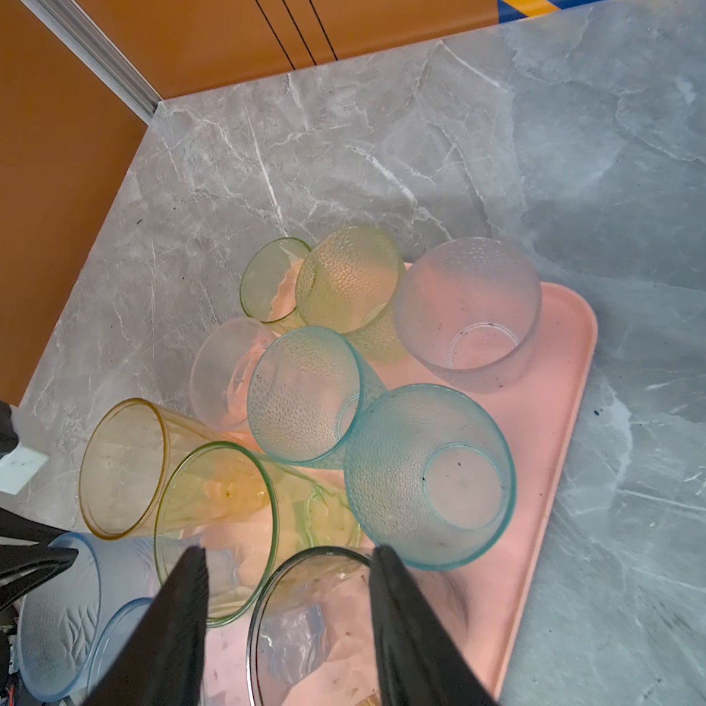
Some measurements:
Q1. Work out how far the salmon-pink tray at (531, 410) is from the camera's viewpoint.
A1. 27.3 centimeters

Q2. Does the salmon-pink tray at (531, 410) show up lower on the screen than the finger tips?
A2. No

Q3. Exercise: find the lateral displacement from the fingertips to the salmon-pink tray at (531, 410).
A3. Right: 16.0 centimeters

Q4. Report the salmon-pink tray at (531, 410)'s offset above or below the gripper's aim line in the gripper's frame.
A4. Down: 7.4 centimeters

